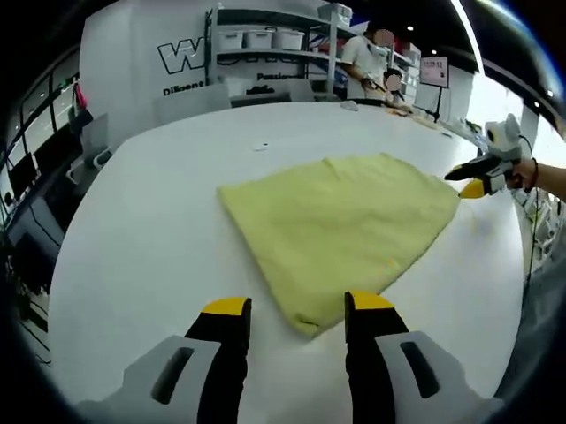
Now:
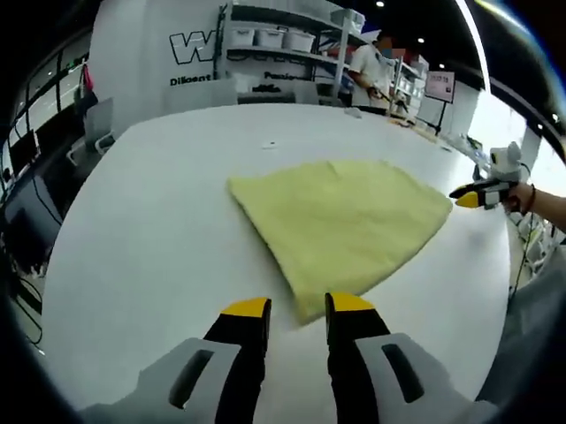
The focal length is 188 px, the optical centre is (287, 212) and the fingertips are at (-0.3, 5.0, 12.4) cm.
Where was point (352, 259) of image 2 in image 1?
[352, 266]
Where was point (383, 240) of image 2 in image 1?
[387, 241]
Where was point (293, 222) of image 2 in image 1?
[287, 229]
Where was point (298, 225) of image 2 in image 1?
[293, 232]
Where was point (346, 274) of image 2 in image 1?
[347, 282]
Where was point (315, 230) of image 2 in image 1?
[311, 237]
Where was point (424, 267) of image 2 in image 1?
[434, 266]
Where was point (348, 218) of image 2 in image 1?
[348, 219]
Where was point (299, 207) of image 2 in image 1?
[293, 211]
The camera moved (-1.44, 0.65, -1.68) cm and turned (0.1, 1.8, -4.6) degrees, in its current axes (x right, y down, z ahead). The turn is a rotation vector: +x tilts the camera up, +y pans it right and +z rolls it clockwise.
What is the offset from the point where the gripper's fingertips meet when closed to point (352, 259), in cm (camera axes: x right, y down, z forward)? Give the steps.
Same point in image 1: (352, 266)
Lens distortion: small
Corrected for the turn = (352, 266) rotated by (-0.1, -1.8, 4.6) degrees = (341, 271)
Shift in y = 271 - 259 = 12 px
Pixels from centre = 271 - 212 = 59 px
Depth = (focal length × move down - pixels from centre × move ahead) / shift = (188 × 0.65 - 59 × (-1.68)) / 12 = (122.2 - (-99.12)) / 12 = 221.32 / 12 = 18.4 cm
Right of the camera ≈ 6.8 cm
Down from the camera ≈ 4.9 cm
Offset = (right, down, depth) - fingertips = (6.8, 4.9, 18.4) - (-0.3, 5.0, 12.4) = (7.1, -0.1, 6.0) cm
Between the fingers? no
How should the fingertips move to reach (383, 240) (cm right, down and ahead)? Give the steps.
Same point in image 1: (387, 241)
Lens distortion: too large to triangulate
Depth by eye ≈ 20.1 cm
Right of the camera ≈ 11.4 cm
Down from the camera ≈ 3.4 cm
Offset = (right, down, depth) - fingertips = (11.4, 3.4, 20.1) - (-0.3, 5.0, 12.4) = (11.7, -1.6, 7.7) cm
Between the fingers? no
